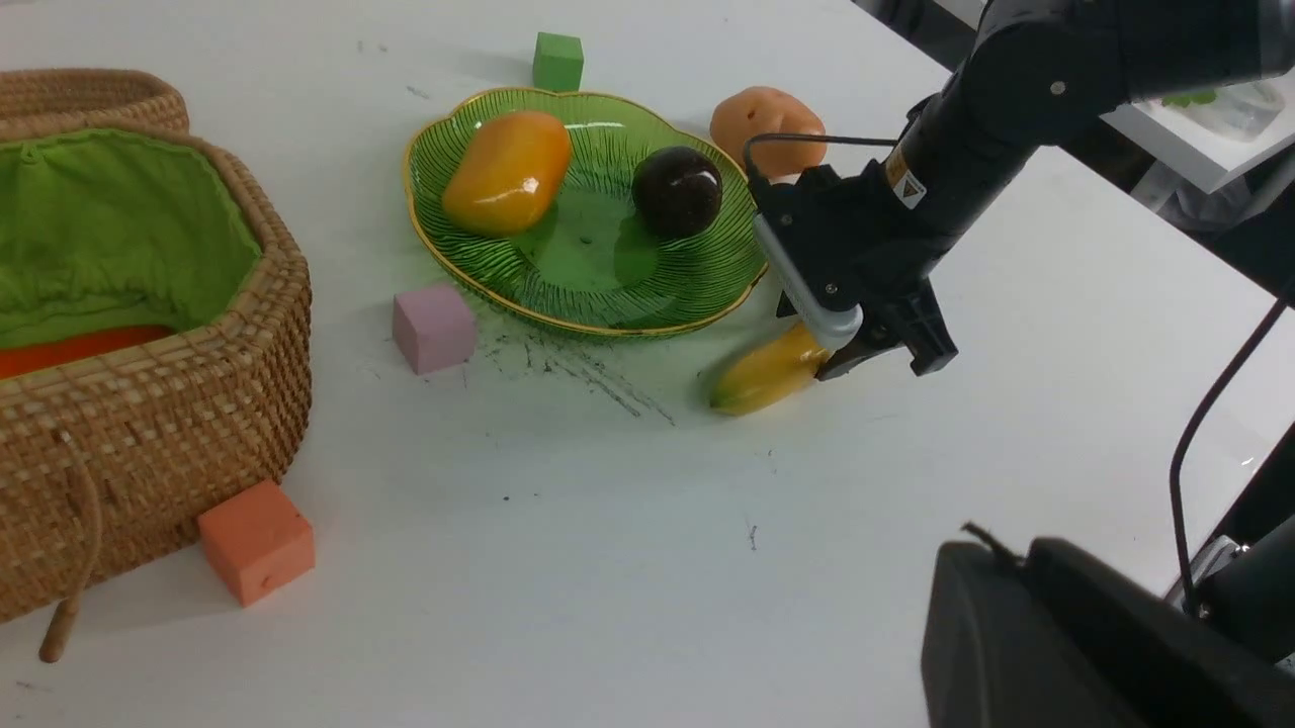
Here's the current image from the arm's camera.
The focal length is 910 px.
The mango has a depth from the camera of fifty-eight centimetres.
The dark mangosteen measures six centimetres across.
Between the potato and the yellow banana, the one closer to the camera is the yellow banana.
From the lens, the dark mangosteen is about sixty-one centimetres away.
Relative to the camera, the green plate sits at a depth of sixty-one centimetres.
